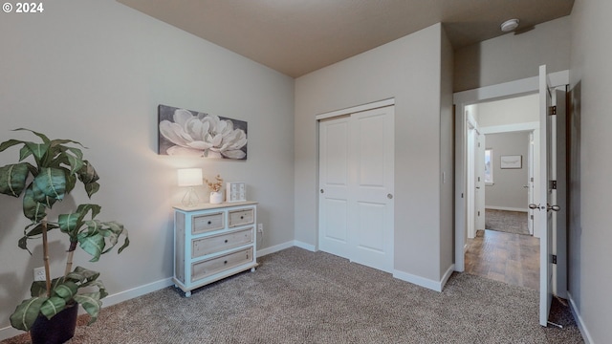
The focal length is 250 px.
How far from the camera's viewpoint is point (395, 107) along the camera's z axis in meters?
2.75

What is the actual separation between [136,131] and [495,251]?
484cm

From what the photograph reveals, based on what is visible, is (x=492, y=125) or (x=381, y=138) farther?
(x=492, y=125)

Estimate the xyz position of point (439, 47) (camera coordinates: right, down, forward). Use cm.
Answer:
(132, -123, 243)

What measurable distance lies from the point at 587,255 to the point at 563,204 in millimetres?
802

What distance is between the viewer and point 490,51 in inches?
108

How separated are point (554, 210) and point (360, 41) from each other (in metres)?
2.43

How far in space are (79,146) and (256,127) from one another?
5.96 ft

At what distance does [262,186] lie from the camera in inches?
134

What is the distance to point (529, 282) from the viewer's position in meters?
2.61

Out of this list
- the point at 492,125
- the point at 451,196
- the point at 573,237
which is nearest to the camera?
the point at 573,237

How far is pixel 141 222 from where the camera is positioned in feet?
7.55

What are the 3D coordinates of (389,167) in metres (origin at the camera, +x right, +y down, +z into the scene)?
(0.97, -0.05, 2.86)

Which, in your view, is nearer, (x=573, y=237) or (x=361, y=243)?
(x=573, y=237)

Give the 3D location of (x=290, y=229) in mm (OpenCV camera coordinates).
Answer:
(-243, 889, 3779)

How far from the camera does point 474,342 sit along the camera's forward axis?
168cm

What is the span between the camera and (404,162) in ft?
8.79

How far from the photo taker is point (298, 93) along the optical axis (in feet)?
12.5

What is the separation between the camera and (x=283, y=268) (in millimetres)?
2943

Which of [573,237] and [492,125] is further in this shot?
[492,125]

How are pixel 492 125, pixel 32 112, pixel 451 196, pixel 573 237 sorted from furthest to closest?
pixel 492 125 → pixel 451 196 → pixel 573 237 → pixel 32 112

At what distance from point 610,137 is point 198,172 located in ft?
9.75

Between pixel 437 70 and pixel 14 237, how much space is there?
3.75m
